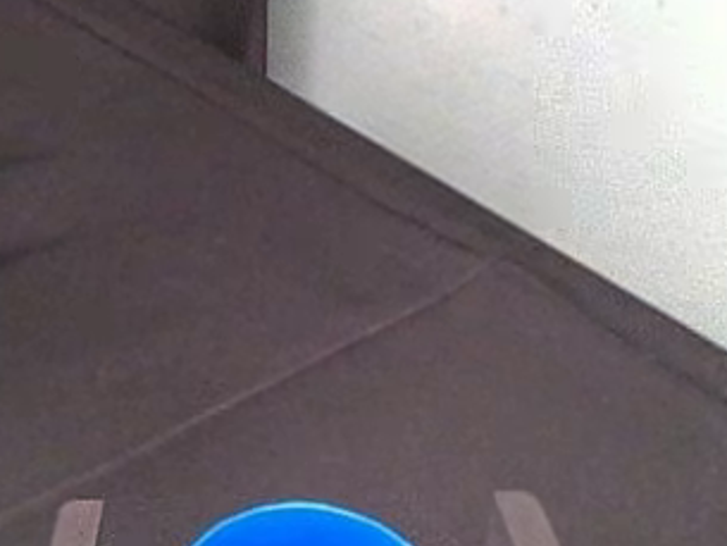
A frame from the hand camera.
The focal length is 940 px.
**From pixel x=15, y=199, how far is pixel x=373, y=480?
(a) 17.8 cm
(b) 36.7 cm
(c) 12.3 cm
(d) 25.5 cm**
(d)

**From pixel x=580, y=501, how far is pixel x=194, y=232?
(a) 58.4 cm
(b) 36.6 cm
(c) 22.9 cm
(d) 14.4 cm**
(c)

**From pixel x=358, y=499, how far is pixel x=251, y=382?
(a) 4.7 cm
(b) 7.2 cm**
(b)

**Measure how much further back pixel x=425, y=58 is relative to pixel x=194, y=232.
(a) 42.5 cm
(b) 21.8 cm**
(a)

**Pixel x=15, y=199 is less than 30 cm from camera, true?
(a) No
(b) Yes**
(a)

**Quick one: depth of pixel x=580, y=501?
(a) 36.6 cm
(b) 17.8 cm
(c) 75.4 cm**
(a)

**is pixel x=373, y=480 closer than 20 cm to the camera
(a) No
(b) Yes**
(a)

